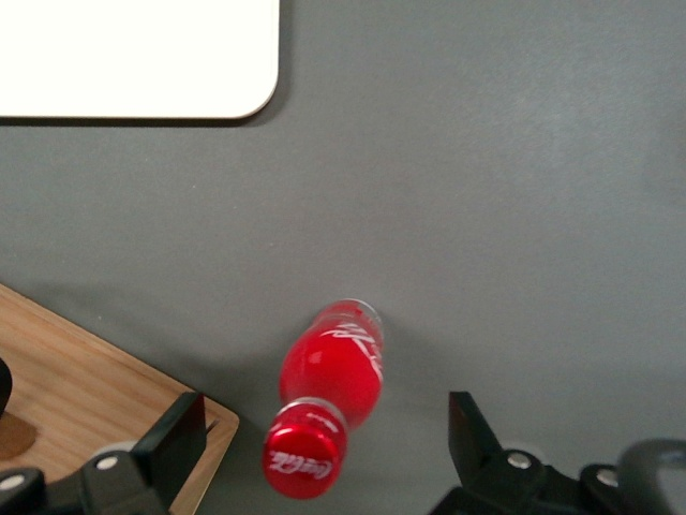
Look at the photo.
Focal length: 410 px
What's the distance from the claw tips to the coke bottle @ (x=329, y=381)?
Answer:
The gap between the jaw tips and the coke bottle @ (x=329, y=381) is about 3.4 centimetres.
